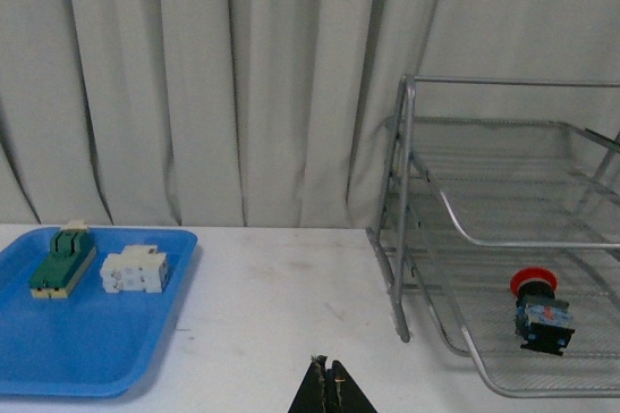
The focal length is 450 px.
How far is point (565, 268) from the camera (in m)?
0.636
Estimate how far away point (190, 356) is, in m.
0.491
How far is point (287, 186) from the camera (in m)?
0.713
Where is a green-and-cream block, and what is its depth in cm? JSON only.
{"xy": [65, 261], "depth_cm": 59.7}
